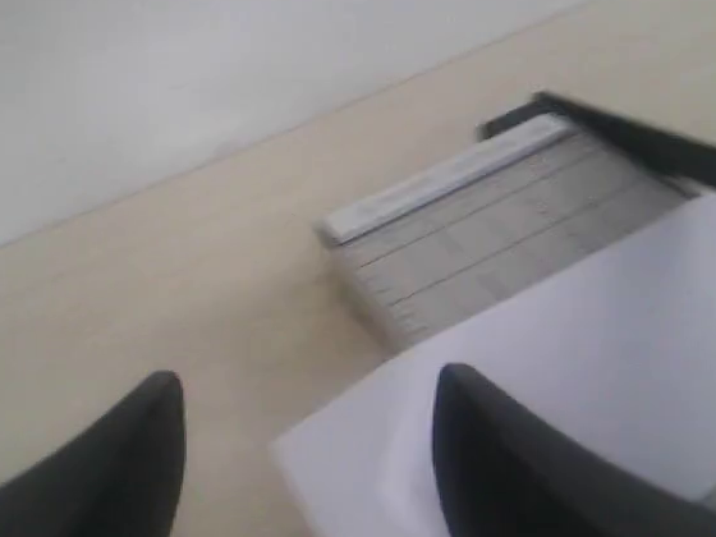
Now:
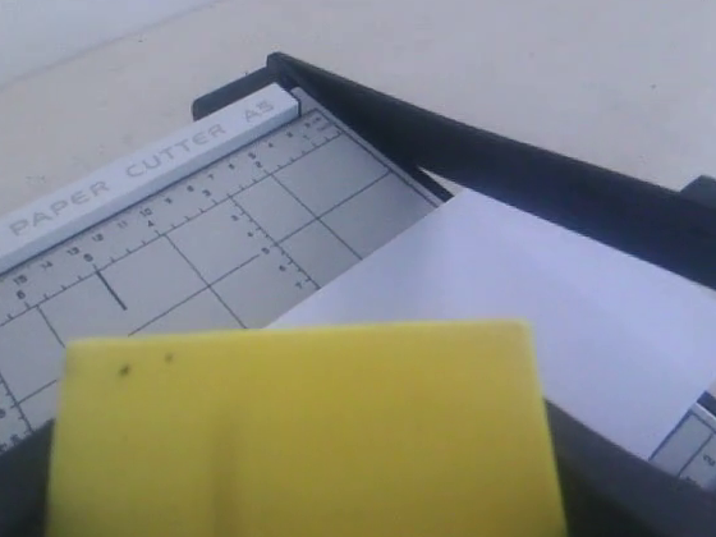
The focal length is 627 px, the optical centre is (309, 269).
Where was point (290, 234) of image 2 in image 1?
[572, 214]
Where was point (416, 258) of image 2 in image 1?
[671, 235]
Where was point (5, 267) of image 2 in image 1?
[380, 223]
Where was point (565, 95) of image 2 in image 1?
out of view
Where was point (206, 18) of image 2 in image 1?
[471, 68]
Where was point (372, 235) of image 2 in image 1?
[635, 218]
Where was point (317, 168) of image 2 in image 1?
[587, 171]
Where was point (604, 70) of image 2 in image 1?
out of view
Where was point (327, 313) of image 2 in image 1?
[605, 265]
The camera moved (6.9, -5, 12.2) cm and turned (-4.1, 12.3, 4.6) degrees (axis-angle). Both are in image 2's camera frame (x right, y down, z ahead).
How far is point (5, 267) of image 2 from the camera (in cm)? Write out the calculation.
Match in image 1: (380, 223)
Lens distortion: small
With the camera's turn undone = (380, 223) rotated by (4.1, -12.3, -4.6) degrees = (239, 177)
Disparity in x = 239 - 5 = 234 px
Pixels from centre = 239 - 309 = -70 px
Depth = (focal length · move right - pixels from centre · move ahead) / disparity = (627 · 6.9 - (-70) · 12.2) / 234 = (4326.3 - (-854)) / 234 = 5180.3 / 234 = 22.1 cm
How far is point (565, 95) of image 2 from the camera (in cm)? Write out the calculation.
Match in image 1: out of view, so can't triangulate
Depth ≈ 34.7 cm
